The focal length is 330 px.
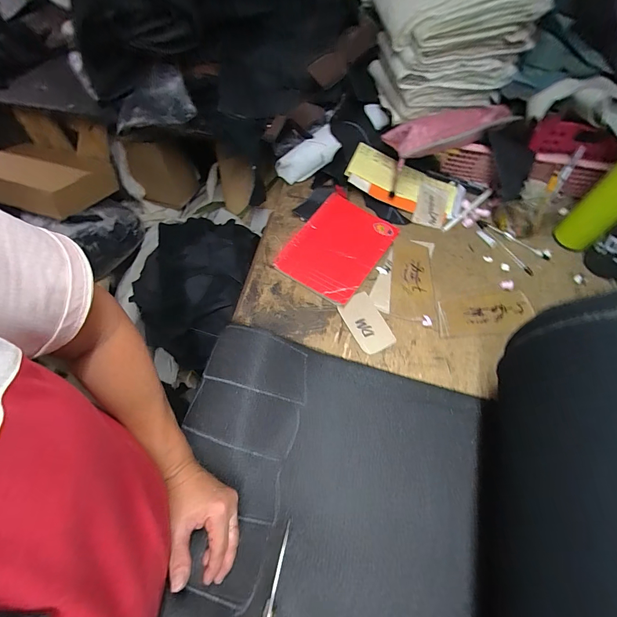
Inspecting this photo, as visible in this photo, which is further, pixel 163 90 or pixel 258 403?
pixel 163 90

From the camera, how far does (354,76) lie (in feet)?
2.14

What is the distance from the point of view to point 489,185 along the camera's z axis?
64.4 cm

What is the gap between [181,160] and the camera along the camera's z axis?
1002 millimetres

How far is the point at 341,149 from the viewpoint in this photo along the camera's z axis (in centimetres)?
65.3

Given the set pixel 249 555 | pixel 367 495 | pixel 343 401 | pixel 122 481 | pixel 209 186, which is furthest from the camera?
pixel 209 186

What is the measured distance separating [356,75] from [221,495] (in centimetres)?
75.1

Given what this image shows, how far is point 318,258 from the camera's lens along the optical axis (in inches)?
22.46

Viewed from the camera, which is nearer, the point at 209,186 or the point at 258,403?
the point at 258,403

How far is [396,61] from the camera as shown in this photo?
22.61 inches

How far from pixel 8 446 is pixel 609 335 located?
439 millimetres

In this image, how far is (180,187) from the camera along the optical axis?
3.513 ft

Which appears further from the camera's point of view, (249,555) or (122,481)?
(249,555)

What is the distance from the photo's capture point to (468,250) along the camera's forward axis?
0.59 meters

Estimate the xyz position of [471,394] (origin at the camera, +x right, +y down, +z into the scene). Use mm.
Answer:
(232, 122, 472)

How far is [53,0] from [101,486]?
4.604 ft

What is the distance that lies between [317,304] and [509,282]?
1.048ft

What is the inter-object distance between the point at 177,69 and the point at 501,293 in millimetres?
800

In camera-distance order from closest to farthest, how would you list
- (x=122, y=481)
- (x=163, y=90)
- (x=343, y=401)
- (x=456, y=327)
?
(x=122, y=481) < (x=343, y=401) < (x=456, y=327) < (x=163, y=90)

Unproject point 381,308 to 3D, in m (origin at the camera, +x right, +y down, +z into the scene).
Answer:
(0.117, 0.001, 0.535)

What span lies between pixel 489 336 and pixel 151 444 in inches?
19.25

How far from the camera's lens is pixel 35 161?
0.85 metres

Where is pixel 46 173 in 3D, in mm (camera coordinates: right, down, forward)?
(-676, -349, 857)
